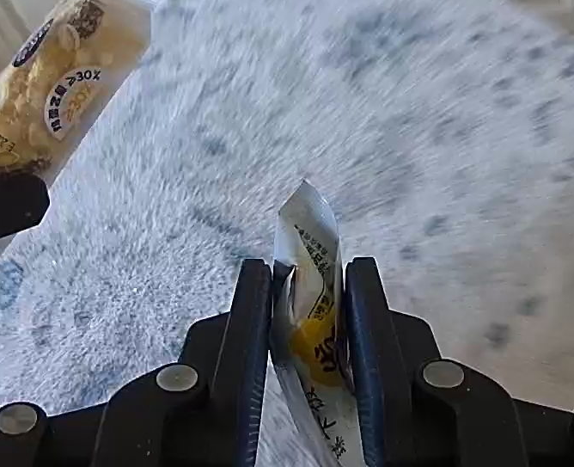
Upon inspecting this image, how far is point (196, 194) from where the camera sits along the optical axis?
0.255m

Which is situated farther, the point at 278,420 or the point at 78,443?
the point at 278,420

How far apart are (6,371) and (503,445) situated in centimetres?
23.3

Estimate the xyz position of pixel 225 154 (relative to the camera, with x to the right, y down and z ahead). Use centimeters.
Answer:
(-3.1, -4.0, 26.6)

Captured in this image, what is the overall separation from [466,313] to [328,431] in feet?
0.286

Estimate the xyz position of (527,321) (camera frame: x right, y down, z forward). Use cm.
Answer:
(8.2, 3.3, 17.0)

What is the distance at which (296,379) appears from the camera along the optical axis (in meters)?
0.113

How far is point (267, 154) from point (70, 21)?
0.127 metres

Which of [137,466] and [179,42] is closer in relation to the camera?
[137,466]

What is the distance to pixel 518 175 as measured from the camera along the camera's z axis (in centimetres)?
20.2

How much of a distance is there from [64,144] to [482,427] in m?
0.145

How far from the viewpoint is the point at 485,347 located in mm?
171

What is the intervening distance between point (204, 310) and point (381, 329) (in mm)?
128

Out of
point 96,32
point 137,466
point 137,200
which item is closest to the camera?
point 137,466

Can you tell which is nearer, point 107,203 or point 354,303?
point 354,303

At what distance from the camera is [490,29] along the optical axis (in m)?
0.256

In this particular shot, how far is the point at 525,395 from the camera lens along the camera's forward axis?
0.156 meters

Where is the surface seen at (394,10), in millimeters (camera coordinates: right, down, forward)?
(64, -130, 290)

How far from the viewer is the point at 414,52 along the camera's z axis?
0.265 metres

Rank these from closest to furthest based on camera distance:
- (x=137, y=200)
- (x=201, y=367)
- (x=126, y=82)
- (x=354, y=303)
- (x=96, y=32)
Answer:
(x=201, y=367) → (x=354, y=303) → (x=96, y=32) → (x=137, y=200) → (x=126, y=82)

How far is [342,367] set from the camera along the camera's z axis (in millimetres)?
114

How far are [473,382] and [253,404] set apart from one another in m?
0.036

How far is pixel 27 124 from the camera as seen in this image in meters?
0.151
